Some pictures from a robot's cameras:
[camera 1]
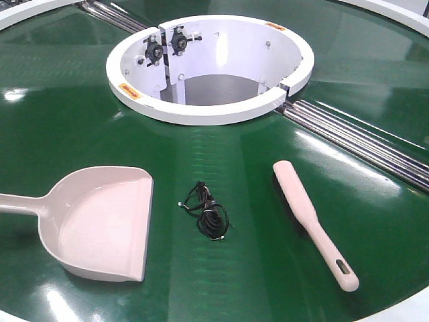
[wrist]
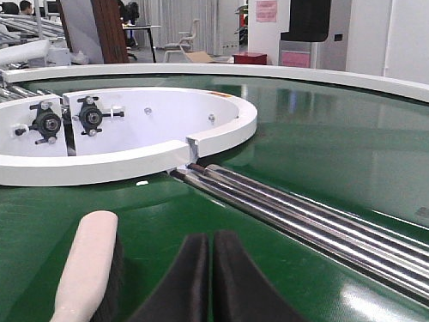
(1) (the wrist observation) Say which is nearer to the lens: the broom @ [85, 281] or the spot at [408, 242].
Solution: The broom @ [85, 281].
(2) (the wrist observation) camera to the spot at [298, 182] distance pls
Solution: 64.5 cm.
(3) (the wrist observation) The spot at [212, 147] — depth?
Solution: 72.6 cm.
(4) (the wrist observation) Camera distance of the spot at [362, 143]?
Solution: 80.9 cm.
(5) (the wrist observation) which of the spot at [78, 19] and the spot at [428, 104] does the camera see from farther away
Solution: The spot at [78, 19].
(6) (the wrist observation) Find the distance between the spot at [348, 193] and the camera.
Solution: 60.4 cm.
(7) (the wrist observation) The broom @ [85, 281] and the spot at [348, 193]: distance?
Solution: 40.7 cm.
